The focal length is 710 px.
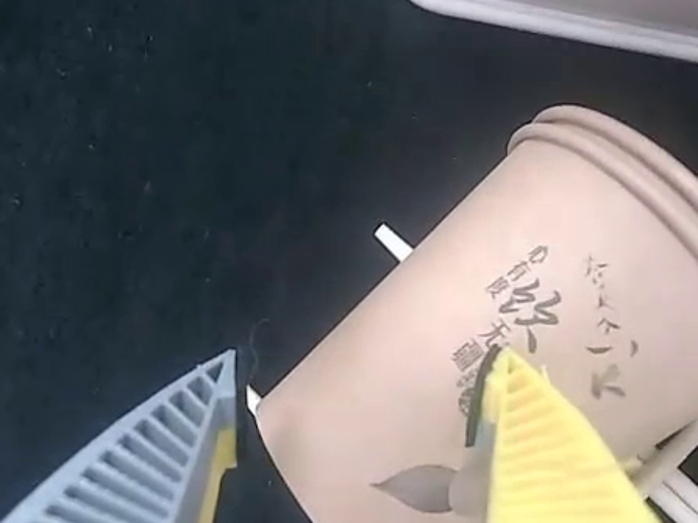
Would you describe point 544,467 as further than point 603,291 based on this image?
No

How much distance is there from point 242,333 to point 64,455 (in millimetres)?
55

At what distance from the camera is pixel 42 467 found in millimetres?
179

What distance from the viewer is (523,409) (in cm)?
11.2

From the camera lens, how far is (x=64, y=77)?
184mm

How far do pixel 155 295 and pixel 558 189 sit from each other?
0.341ft

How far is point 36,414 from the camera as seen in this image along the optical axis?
0.588 ft

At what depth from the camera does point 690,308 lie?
0.427 feet

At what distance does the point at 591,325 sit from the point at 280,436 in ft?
0.223

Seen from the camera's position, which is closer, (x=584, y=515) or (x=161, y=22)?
(x=584, y=515)

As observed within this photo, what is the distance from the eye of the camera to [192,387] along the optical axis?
0.390ft

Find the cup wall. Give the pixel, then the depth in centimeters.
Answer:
(586,281), 13.3 centimeters

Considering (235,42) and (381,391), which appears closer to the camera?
(381,391)

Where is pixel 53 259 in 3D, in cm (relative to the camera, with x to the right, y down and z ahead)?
(-7.6, 0.0, 18.1)

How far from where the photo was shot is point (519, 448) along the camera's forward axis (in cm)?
10.3

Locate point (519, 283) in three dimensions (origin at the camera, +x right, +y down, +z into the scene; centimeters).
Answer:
(3.2, 0.4, 13.7)

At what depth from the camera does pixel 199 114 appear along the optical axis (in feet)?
0.616

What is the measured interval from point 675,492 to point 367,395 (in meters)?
0.104
